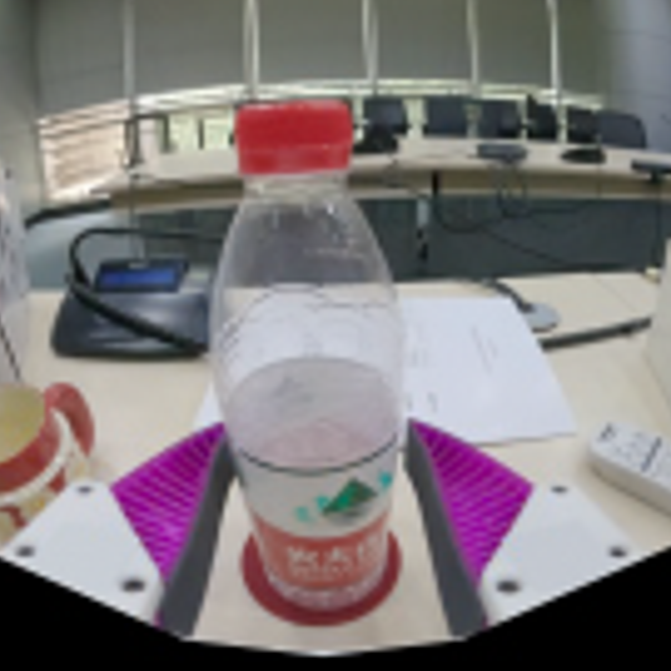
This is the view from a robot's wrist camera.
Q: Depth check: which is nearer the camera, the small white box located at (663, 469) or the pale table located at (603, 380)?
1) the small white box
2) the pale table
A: 1
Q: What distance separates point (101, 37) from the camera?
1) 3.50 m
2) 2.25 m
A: 1
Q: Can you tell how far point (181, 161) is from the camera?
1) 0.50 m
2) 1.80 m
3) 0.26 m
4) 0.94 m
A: 2
